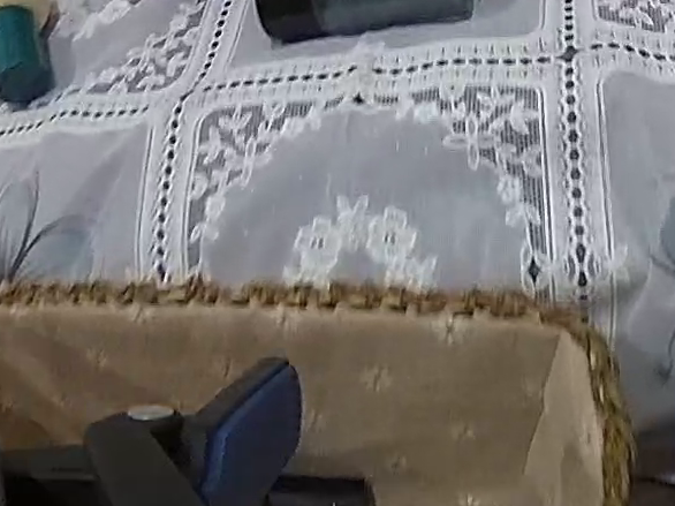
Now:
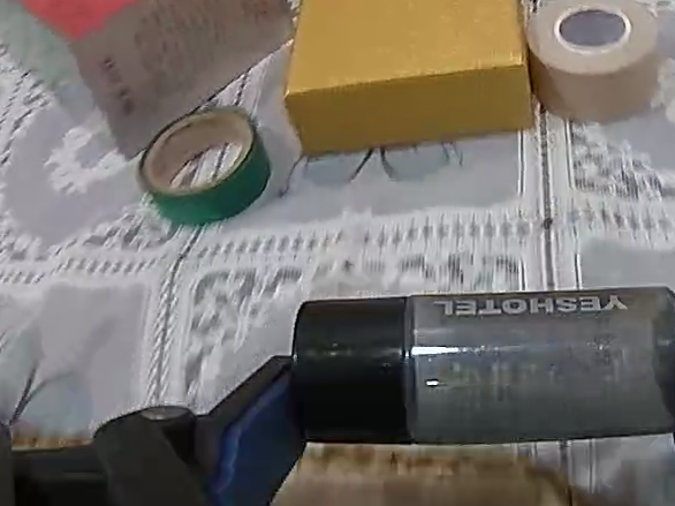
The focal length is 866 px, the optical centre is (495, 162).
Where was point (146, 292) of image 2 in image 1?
[150, 132]
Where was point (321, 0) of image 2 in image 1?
out of view
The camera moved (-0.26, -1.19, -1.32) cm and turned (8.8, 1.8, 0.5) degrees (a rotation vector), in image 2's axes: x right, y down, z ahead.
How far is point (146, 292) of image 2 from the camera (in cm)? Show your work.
Match in image 1: (150, 132)
Lens distortion: too large to triangulate
Estimated depth ≈ 27.3 cm
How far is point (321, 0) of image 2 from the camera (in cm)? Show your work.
Match in image 1: out of view, so can't triangulate
Estimated depth ≈ 32.7 cm
